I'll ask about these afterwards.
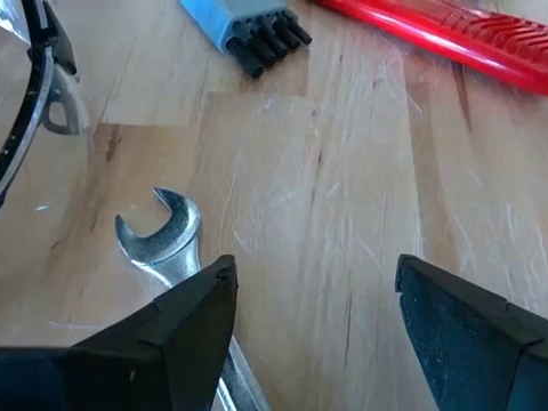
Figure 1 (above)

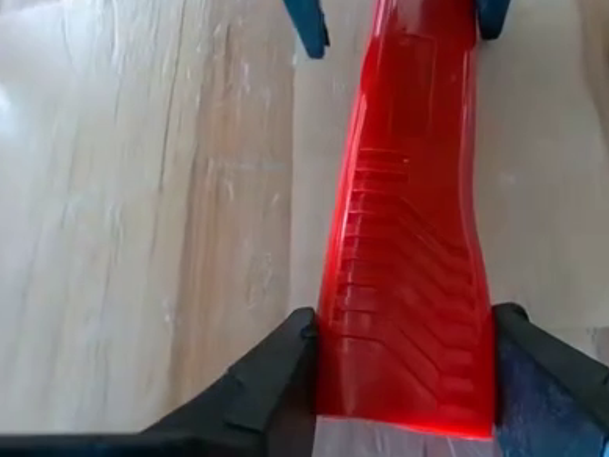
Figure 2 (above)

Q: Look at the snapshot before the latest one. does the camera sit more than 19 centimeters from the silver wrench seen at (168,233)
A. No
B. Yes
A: A.
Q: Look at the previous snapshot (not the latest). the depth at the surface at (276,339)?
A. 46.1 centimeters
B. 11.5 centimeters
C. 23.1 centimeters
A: B.
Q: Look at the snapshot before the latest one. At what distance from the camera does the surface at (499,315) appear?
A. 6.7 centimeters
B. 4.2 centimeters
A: A.
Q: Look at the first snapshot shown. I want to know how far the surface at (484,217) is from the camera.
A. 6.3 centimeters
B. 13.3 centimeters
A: B.
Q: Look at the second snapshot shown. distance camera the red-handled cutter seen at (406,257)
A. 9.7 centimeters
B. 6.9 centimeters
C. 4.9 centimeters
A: A.
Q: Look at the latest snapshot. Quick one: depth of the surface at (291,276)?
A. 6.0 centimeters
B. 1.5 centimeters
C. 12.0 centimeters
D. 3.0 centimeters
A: C.
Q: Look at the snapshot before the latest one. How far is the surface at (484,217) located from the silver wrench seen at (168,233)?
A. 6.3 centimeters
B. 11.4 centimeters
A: B.
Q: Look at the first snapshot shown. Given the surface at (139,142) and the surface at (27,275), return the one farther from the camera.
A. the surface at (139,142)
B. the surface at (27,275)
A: A.
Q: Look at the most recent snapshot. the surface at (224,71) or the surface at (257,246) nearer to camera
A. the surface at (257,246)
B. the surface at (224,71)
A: A.
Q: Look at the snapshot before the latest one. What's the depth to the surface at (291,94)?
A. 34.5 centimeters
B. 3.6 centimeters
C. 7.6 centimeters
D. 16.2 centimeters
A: D.
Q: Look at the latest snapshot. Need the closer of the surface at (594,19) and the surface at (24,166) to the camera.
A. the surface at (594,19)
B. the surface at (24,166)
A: A.
